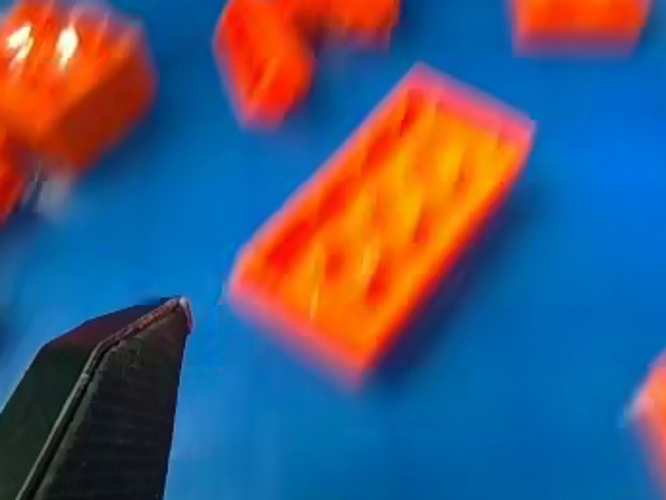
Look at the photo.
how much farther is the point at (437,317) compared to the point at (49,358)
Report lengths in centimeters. 7.8
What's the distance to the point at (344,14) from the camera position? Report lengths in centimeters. 19.6
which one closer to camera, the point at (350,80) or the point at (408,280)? point at (408,280)
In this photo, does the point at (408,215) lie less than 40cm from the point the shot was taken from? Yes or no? yes
